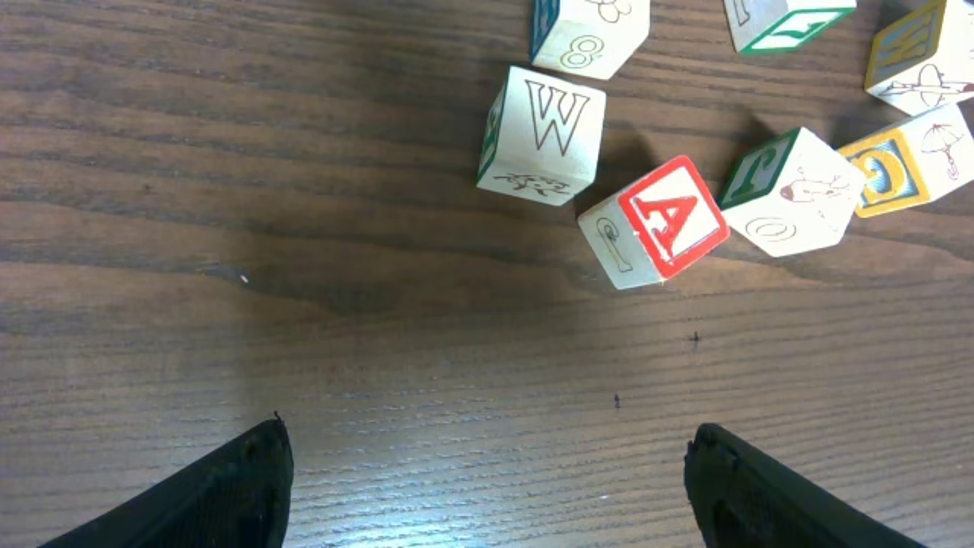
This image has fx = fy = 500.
closer to the fingertips — the umbrella block at (915, 157) or the bee block at (589, 32)? The bee block.
Tell me: right or left, which way does the ball block at (793, 191) have to move to be centred across the width of the photo? Left.
Toward the bee block at (589, 32), does the ball block at (793, 191) need to move up or down in the image? Up.
